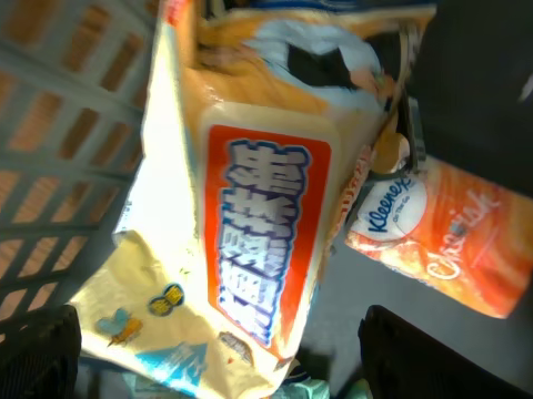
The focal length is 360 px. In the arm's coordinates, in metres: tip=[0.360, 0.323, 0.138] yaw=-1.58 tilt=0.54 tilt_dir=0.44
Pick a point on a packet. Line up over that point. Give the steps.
Packet: pixel (452, 231)
Where the gripper would land: (242, 292)
Error right in the image: about 0.086 m
Error up in the image: about 0.023 m
Image right, in the arm's axes = (cos(yaw), sin(yaw)) = (cos(-1.58), sin(-1.58)) = (-0.009, -1.000)
Image up, in the arm's axes = (-sin(yaw), cos(yaw)) = (1.000, -0.009)
Move = error right * image right + error up * image up = 0.086 * (-0.009, -1.000) + 0.023 * (1.000, -0.009) = (0.022, -0.086) m
Target = tip + move = (0.360, 0.323) + (0.022, -0.086) = (0.382, 0.237) m
Distance to move = sqrt(0.022^2 + (-0.086)^2) = 0.089 m
Lined up to begin with (within 0.02 m)? 0.089 >= 0.02, so no
